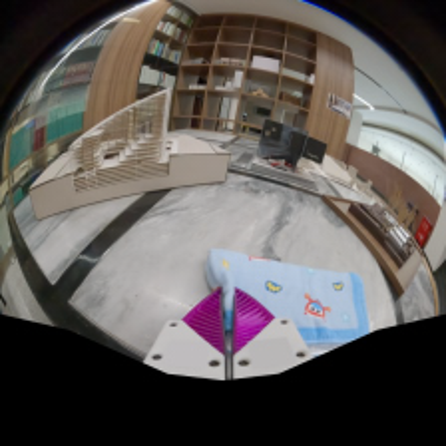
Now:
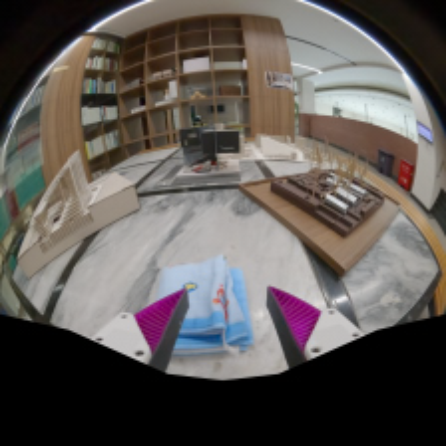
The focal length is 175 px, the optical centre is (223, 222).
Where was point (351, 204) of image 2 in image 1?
[403, 243]
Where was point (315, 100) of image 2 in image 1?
[360, 133]
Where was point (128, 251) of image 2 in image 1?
[228, 227]
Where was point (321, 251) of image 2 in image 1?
[392, 274]
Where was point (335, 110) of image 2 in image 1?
[374, 148]
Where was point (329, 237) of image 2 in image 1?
[392, 265]
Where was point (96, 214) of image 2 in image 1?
[175, 167]
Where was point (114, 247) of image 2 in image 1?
[203, 216]
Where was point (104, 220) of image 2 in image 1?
[182, 178]
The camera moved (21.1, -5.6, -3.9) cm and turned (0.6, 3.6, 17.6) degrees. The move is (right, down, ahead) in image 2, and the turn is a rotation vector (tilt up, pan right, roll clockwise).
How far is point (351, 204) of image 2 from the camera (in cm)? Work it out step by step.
Same point in image 1: (403, 243)
Lens distortion: too large to triangulate
Estimated depth ≈ 39.0 cm
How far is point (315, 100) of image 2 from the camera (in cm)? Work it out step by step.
Same point in image 1: (360, 133)
Lens distortion: too large to triangulate
Estimated depth ≈ 516.1 cm
